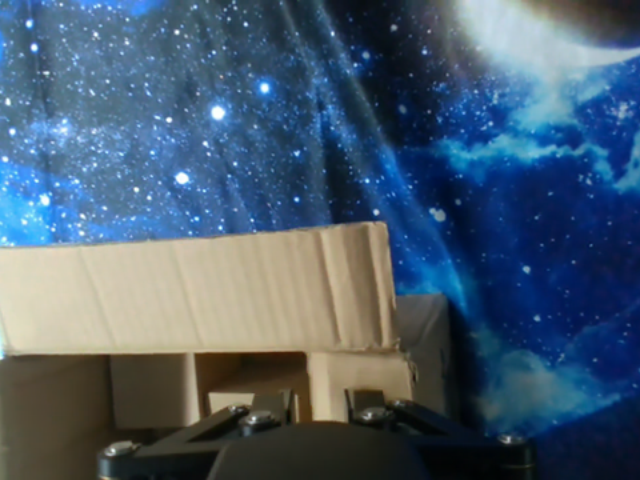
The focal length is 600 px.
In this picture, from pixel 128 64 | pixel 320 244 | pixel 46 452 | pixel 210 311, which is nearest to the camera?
pixel 320 244

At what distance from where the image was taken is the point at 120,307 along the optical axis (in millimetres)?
268

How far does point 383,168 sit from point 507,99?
0.083m

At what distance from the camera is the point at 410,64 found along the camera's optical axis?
14.50 inches

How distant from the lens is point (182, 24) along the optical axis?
413 mm

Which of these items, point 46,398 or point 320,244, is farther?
point 46,398

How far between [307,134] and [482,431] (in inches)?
8.54

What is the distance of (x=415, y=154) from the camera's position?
370mm

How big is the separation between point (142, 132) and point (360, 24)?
0.171 m

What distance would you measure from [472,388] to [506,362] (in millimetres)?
27

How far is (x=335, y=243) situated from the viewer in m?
0.229

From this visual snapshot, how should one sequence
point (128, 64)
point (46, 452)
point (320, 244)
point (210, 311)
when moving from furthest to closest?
point (128, 64) > point (46, 452) > point (210, 311) > point (320, 244)

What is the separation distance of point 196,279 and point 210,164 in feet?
0.592

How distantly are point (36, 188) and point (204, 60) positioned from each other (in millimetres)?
166

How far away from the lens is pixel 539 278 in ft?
1.168

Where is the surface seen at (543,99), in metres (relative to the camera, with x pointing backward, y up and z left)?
(-0.348, 0.082, -0.130)

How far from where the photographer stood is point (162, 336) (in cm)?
26.7

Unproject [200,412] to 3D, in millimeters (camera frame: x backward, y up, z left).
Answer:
(-352, -100, 69)

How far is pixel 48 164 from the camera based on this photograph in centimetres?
45.4

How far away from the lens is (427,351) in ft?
0.893

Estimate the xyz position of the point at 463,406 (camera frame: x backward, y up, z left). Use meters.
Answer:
(-0.374, -0.103, -0.089)

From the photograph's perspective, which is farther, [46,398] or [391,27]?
[391,27]

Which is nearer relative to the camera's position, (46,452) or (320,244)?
(320,244)
